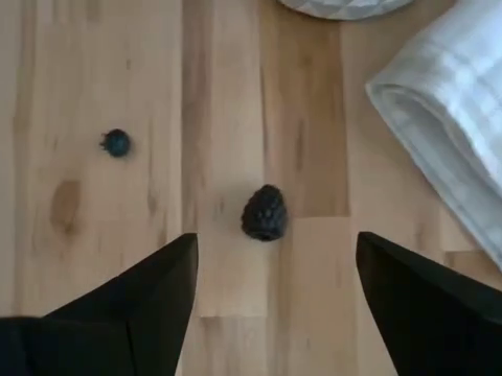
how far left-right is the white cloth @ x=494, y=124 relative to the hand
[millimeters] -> About 97 millimetres right.
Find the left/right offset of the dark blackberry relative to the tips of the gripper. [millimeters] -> Close to 3 millimetres left.
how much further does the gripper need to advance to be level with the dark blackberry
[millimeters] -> 50 millimetres more.
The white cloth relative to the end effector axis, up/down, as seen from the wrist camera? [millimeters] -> Move 30 millimetres up.
